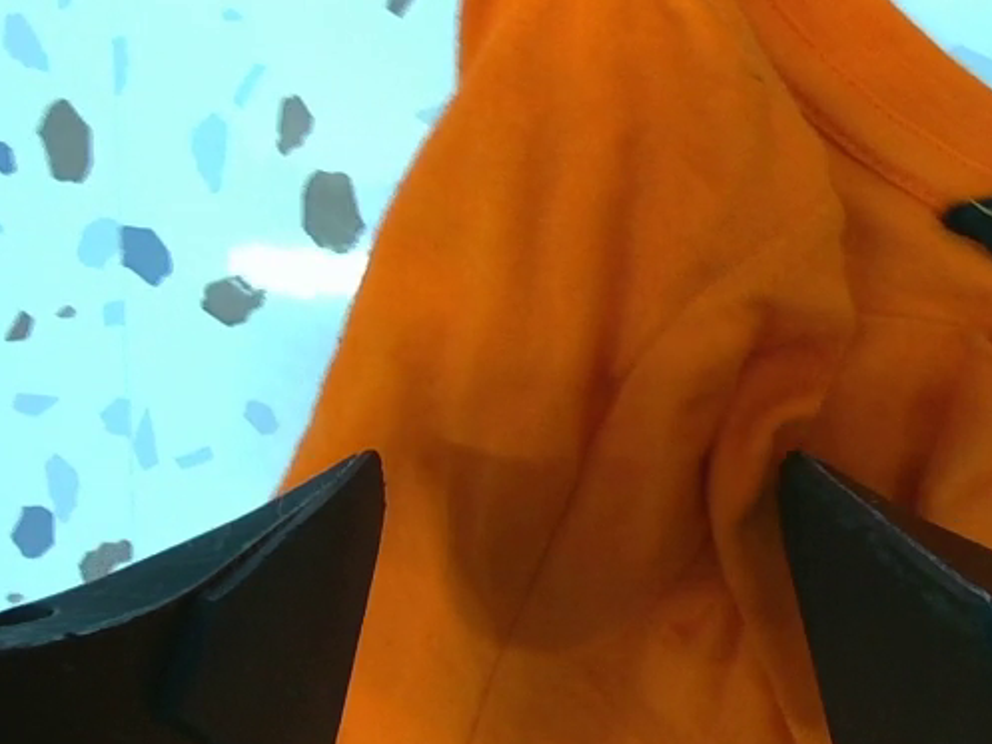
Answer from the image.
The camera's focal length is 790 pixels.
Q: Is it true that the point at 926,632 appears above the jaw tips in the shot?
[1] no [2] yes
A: 1
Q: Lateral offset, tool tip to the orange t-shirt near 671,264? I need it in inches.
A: Right by 0.6 in
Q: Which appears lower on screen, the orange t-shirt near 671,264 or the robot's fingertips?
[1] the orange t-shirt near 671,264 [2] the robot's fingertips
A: 2
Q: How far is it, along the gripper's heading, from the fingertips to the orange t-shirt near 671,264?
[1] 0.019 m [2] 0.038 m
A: 1
